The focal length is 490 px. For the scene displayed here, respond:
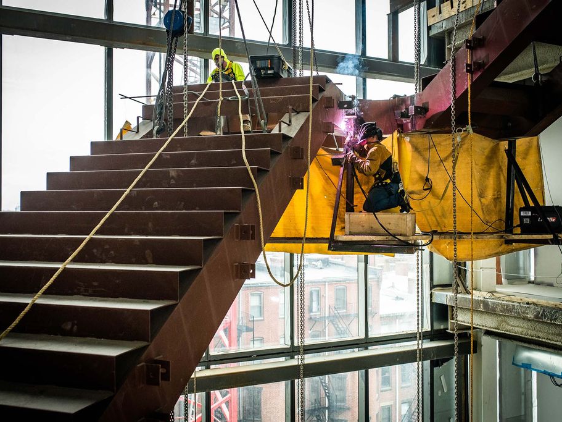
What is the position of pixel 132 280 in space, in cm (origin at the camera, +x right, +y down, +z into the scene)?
(-85, 40, 280)

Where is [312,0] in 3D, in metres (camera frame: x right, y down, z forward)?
(0.30, -2.02, 4.71)

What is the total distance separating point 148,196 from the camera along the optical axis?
11.8ft

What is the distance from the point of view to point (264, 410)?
9.15m

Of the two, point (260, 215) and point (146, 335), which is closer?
point (146, 335)

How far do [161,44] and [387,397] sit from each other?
8057mm

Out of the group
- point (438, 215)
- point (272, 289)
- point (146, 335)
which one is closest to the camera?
point (146, 335)

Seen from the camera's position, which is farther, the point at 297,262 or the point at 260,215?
the point at 297,262

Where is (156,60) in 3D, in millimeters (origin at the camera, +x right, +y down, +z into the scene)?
(-2088, -2521, 8171)

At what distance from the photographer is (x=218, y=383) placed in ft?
26.2

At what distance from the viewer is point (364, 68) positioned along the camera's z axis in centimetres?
958

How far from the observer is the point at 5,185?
6.97 meters

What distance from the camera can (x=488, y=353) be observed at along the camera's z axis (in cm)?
1005

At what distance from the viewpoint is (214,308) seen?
306cm

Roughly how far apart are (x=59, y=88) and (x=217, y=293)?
570 cm

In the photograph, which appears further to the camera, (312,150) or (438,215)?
(438,215)

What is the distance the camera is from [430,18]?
10.2 metres

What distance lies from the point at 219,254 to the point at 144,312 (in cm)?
71

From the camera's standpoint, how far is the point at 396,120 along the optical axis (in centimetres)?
657

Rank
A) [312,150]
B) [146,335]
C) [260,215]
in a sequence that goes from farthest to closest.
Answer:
[312,150], [260,215], [146,335]

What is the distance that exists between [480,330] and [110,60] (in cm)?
876

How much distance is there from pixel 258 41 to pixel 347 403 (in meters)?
7.19

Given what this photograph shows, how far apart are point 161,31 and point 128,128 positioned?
3268mm
